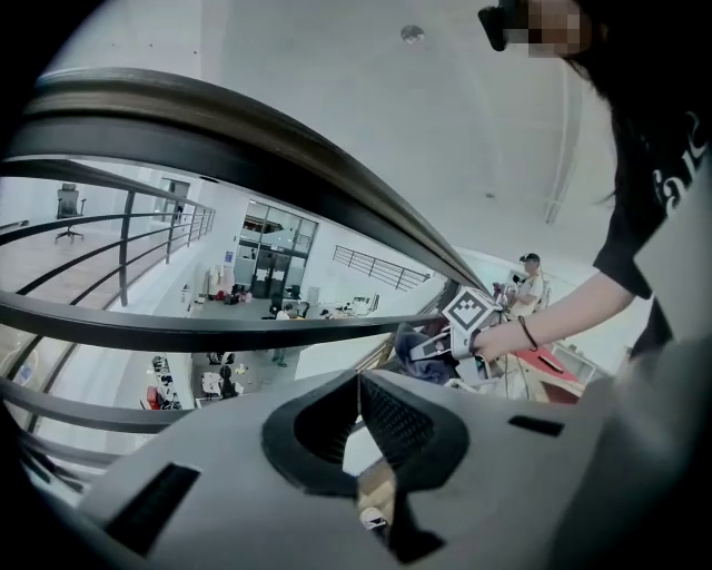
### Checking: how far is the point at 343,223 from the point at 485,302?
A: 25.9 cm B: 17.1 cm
A

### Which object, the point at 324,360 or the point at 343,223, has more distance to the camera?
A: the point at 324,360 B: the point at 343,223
A

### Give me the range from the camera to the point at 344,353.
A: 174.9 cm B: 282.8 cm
B

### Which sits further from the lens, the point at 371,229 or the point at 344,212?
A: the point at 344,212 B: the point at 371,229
B

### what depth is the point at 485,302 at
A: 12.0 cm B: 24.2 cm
B

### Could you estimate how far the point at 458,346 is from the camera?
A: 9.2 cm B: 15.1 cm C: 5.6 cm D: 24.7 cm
D

